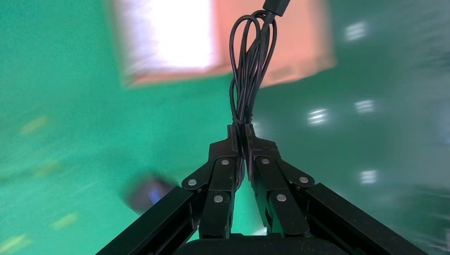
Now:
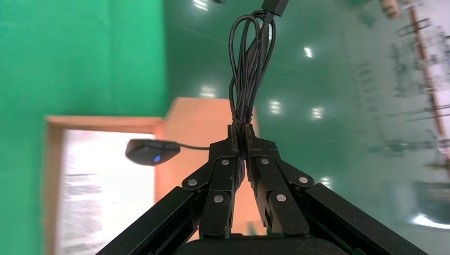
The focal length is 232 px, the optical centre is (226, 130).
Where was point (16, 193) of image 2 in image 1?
out of view
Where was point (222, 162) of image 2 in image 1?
on the gripper
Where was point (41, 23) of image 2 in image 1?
out of view
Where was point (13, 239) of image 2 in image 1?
[92, 24]
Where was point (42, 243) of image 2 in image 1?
[117, 34]
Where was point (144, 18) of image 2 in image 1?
out of view
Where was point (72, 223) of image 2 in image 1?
[140, 21]
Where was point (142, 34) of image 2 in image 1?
out of view
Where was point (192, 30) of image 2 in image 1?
out of view
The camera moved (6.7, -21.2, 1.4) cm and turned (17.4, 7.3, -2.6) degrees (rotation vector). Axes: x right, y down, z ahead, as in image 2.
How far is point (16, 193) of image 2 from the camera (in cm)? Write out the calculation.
Match in image 1: out of view, so can't triangulate
Depth by eye ≈ 32.8 cm
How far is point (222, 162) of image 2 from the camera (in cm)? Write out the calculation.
Match in image 1: it moves with the camera, so can't triangulate
Depth by eye ≈ 11.7 cm
